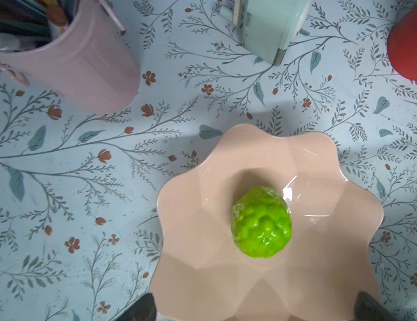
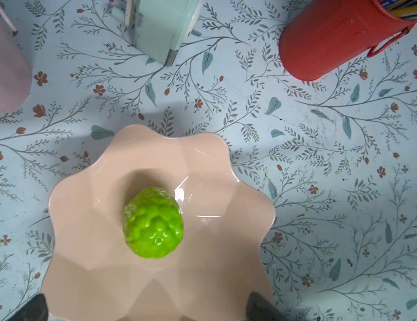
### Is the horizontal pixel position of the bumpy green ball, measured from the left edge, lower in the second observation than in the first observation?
Yes.

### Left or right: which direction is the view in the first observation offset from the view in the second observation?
Left.

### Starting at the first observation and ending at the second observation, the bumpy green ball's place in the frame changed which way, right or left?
Left.

